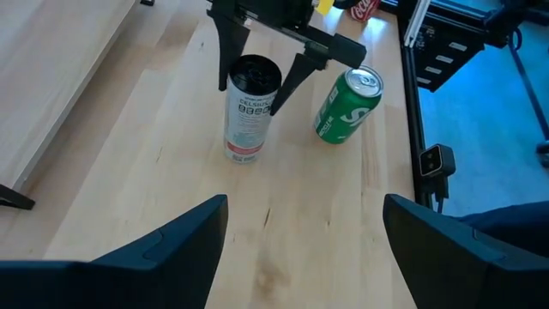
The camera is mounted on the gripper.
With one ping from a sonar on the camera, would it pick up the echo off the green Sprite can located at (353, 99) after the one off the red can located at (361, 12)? no
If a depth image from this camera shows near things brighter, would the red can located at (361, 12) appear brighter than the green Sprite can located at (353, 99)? no
